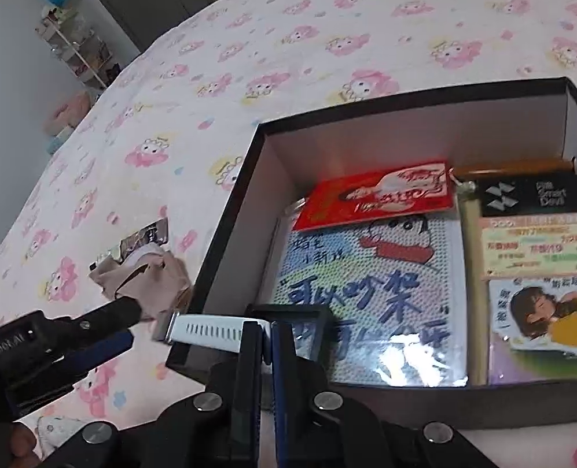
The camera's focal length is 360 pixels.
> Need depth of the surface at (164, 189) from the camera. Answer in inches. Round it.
20 inches
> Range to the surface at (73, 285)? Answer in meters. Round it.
0.47 meters
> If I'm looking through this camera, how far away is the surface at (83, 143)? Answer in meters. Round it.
0.86 meters
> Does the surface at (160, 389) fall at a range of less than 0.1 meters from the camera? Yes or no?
no
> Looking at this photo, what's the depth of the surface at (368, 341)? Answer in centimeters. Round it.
24 centimeters
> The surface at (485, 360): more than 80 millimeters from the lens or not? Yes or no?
yes
